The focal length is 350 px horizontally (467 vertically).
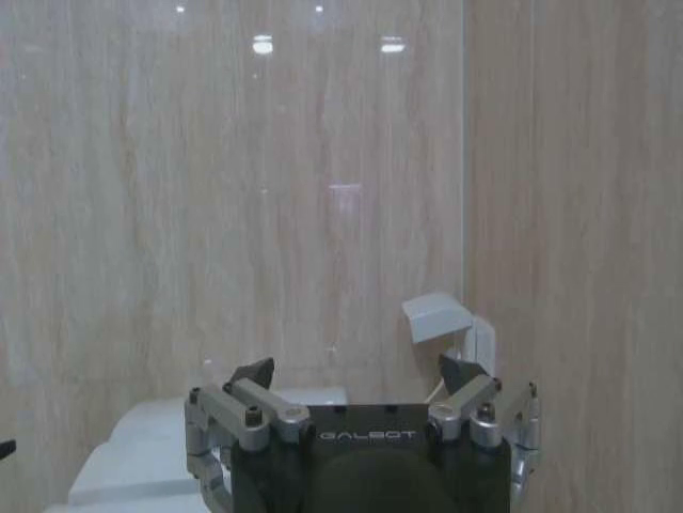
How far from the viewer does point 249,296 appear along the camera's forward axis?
2.404 feet

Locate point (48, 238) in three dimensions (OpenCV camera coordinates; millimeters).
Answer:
(-595, -31, 703)

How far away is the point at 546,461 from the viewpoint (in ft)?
1.538

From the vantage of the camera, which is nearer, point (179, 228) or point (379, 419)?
point (379, 419)

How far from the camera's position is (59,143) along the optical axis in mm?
691

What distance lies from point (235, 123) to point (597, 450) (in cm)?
69.5

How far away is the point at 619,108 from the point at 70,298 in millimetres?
927

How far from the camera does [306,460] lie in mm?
118

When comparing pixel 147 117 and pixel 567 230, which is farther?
pixel 147 117

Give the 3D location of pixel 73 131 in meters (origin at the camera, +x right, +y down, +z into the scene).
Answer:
(-0.535, -0.189, 0.689)

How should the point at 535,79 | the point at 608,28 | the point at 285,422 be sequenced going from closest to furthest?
1. the point at 285,422
2. the point at 608,28
3. the point at 535,79

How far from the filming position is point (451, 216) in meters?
0.739

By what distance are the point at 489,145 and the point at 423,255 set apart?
21.3cm

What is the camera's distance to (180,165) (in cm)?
70.4

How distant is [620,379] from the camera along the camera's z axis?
1.137 ft

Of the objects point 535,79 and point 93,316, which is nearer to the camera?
point 535,79

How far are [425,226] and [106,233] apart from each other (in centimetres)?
65.7

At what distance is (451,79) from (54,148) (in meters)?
0.804

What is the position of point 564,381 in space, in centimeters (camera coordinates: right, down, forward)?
(27.6, 11.4, 43.2)

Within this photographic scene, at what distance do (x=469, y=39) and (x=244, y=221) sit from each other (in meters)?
0.525

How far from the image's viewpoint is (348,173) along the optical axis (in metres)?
0.724

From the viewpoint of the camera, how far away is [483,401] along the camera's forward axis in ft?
0.480

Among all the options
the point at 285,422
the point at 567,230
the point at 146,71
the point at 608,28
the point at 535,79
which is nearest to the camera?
the point at 285,422
